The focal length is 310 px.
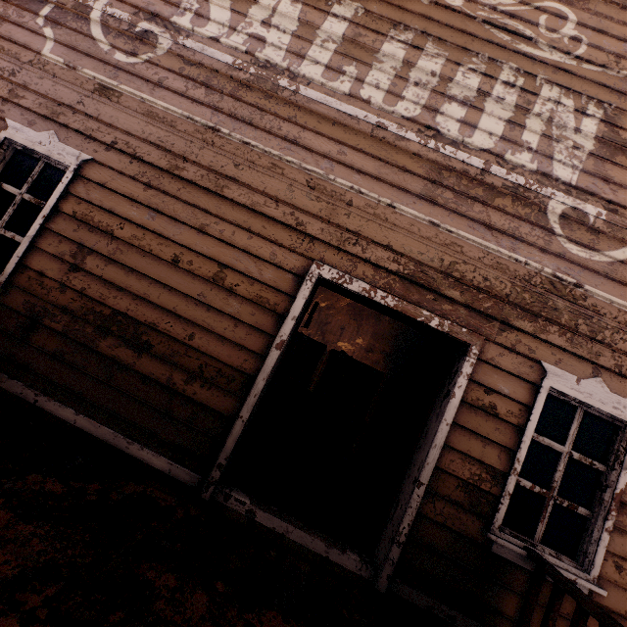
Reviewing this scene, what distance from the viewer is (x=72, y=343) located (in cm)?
302

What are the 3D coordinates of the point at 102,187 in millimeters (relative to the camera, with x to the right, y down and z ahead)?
(-2202, -1313, 3270)

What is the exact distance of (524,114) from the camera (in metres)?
3.38

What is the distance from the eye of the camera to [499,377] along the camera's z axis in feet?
9.68

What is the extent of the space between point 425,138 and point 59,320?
4139 millimetres

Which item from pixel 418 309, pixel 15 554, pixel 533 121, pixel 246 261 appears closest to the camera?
pixel 15 554

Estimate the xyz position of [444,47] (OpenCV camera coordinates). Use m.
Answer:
(1.46, -2.98, 3.51)

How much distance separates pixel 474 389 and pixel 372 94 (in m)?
3.25

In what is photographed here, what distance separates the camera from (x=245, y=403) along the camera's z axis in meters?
2.81

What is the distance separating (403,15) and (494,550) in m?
5.52

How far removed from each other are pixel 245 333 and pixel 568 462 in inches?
338

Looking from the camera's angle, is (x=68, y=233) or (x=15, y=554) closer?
(x=15, y=554)

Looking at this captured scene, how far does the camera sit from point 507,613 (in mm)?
2645

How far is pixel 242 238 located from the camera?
3.17 meters

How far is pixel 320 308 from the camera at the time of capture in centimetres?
1510

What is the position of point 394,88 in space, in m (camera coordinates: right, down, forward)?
(0.88, -2.45, 3.42)

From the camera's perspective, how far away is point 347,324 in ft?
49.3

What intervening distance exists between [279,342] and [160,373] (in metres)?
1.18

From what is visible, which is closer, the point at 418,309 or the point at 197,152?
the point at 418,309

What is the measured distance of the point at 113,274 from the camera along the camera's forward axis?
10.2ft

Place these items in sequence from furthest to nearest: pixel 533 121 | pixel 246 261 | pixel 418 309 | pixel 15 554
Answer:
pixel 533 121 → pixel 246 261 → pixel 418 309 → pixel 15 554

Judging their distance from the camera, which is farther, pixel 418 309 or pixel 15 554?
pixel 418 309

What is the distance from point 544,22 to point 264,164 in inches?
141
